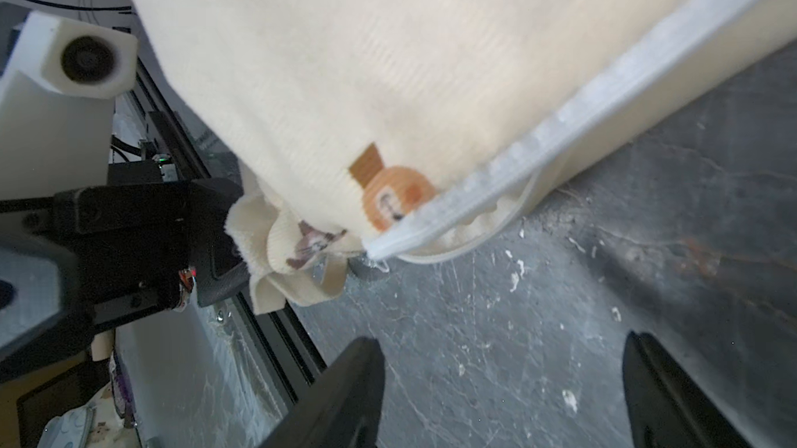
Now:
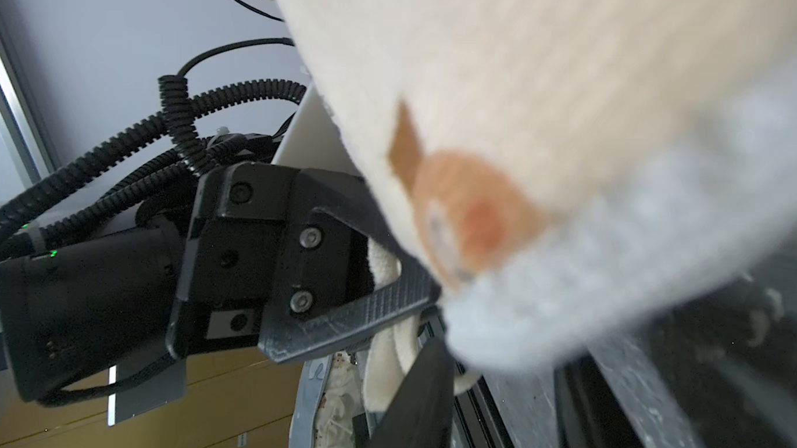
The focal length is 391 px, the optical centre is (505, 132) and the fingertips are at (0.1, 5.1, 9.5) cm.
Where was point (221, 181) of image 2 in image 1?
[70, 205]
